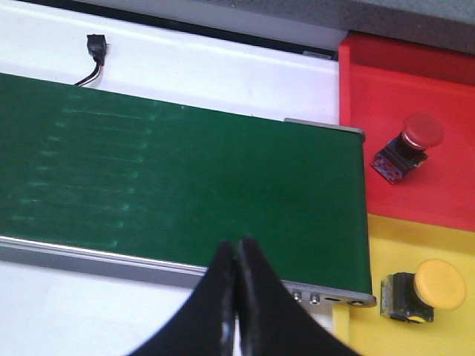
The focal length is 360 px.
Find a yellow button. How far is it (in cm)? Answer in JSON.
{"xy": [434, 285], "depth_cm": 27.4}
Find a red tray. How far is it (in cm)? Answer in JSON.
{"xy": [438, 81], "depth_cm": 49.3}
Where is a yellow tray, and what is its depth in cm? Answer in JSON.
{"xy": [445, 245], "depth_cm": 36.5}
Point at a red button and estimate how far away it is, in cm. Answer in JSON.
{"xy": [415, 137], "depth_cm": 34.6}
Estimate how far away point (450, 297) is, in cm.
27.1
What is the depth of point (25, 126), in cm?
31.2
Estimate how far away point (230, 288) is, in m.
0.085
